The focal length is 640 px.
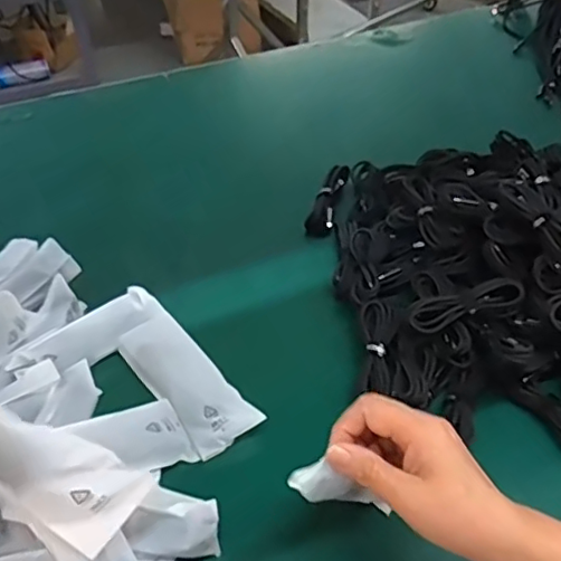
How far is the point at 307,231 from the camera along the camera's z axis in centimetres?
76.1

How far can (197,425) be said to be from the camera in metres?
0.543

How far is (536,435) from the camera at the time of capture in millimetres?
550

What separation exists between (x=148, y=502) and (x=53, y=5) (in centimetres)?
225.8

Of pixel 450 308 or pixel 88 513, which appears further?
pixel 450 308

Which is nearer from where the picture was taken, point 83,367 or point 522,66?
point 83,367

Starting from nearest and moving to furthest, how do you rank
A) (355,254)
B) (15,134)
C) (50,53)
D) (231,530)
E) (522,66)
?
(231,530) < (355,254) < (15,134) < (522,66) < (50,53)

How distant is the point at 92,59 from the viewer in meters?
2.380

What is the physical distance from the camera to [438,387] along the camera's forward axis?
583 mm

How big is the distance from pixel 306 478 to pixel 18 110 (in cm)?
77.3

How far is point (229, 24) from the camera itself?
84.56 inches

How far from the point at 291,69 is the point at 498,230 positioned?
57.9cm

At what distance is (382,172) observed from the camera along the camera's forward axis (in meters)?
0.803

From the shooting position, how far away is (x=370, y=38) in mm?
1134

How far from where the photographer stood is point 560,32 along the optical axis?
3.557 ft

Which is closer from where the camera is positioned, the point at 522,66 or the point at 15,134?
the point at 15,134

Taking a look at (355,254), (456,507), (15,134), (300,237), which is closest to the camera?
(456,507)

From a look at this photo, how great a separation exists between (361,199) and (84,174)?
425 millimetres

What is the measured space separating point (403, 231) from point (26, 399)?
416 millimetres

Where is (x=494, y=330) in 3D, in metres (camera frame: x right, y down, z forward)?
(0.195, 0.045, 0.584)

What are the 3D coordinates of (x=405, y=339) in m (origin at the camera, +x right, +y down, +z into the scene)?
(0.117, 0.055, 0.603)

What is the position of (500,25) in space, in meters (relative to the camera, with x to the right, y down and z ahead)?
(0.402, -0.467, 1.190)

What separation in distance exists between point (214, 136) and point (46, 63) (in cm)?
158.8
